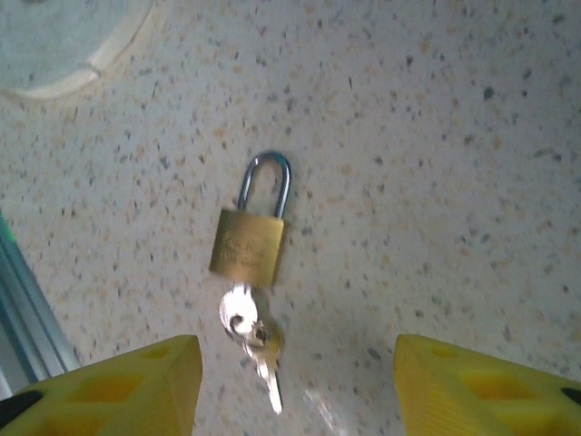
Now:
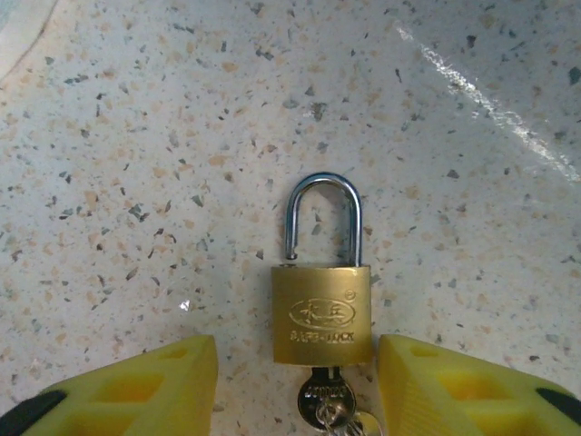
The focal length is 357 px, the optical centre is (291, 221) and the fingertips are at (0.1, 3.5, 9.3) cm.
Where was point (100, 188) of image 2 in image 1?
[145, 143]
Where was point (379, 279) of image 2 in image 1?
[310, 230]
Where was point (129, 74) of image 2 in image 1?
[176, 70]
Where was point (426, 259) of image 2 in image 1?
[347, 222]
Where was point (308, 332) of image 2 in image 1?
[232, 254]
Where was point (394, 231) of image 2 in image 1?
[328, 197]
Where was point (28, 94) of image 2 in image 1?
[117, 79]
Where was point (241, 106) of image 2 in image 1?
[240, 97]
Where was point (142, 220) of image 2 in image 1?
[166, 167]
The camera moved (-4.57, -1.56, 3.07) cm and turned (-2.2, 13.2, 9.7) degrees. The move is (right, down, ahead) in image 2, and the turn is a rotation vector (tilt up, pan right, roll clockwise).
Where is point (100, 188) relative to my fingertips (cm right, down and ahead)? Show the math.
Match in image 1: (145, 143)
Lens distortion: small
Corrected for the turn = (145, 143) rotated by (2.2, -13.2, -9.7) degrees = (20, 154)
Parallax in x = 20 - 100 = -80 px
Pixels from centre = 20 - 291 = -271 px
Depth = (focal length · move right - pixels from centre · move ahead) / parallax = (357 · (-4.57) - (-271) · 3.07) / (-80) = (-1631.49 - (-831.97)) / (-80) = -799.52 / (-80) = 10.0 cm
Right of the camera = (x - centre x) · depth / focal length = (100 - 291) · 10.0 / 357 = -5.4 cm
Down from the camera = (y - centre y) · depth / focal length = (188 - 221) · 10.0 / 357 = -0.9 cm
From the fingertips = (right, down, depth) - fingertips = (-5.4, -0.9, 10.0) - (0.1, 3.5, 9.3) = (-5.5, -4.4, 0.7) cm
Between the fingers? no
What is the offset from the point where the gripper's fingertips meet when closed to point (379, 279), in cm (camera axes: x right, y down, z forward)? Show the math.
Match in image 1: (310, 230)
Lens distortion: small
Corrected for the turn = (310, 230) rotated by (2.2, -13.2, -9.7) degrees = (228, 220)
Parallax in x = 228 - 379 = -151 px
Pixels from centre = 228 - 291 = -63 px
Depth = (focal length · move right - pixels from centre · move ahead) / parallax = (357 · (-4.57) - (-63) · 3.07) / (-151) = (-1631.49 - (-193.41)) / (-151) = -1438.08 / (-151) = 9.5 cm
Right of the camera = (x - centre x) · depth / focal length = (379 - 291) · 9.5 / 357 = 2.3 cm
Down from the camera = (y - centre y) · depth / focal length = (279 - 221) · 9.5 / 357 = 1.5 cm
From the fingertips = (right, down, depth) - fingertips = (2.3, 1.5, 9.5) - (0.1, 3.5, 9.3) = (2.2, -2.0, 0.2) cm
Between the fingers? maybe
